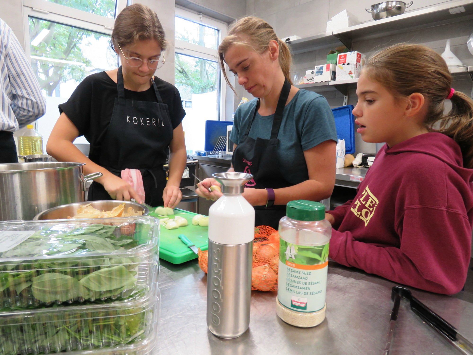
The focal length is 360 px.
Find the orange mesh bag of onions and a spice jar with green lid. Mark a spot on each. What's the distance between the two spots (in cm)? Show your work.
Orange mesh bag of onions: at (259, 259), depth ≈ 79.5 cm
Spice jar with green lid: at (302, 264), depth ≈ 58.6 cm
Offset across the image ≈ 7.0 cm
Depth offset = 79.5 − 58.6 = 20.9 cm
Total distance = √(offset across the image² + depth offset²) = √(7.0² + 20.9²) = 22.0 cm
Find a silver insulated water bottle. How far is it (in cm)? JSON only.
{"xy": [230, 257], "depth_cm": 54.7}
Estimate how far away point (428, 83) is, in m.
0.879
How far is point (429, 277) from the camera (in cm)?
72.6
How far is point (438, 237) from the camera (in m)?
0.728
